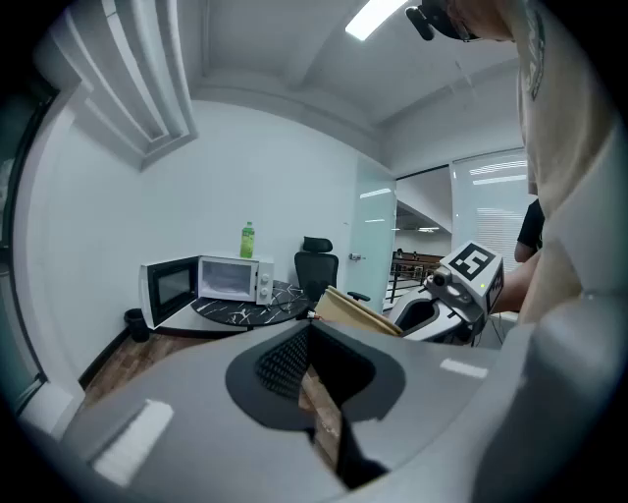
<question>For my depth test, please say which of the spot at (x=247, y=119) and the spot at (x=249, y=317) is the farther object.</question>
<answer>The spot at (x=247, y=119)</answer>
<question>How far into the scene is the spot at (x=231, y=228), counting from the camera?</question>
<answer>127 cm</answer>
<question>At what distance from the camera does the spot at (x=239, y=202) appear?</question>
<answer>129 cm</answer>
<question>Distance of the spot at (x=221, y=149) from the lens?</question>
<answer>115 cm</answer>
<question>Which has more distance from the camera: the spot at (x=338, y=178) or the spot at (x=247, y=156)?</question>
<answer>The spot at (x=338, y=178)</answer>
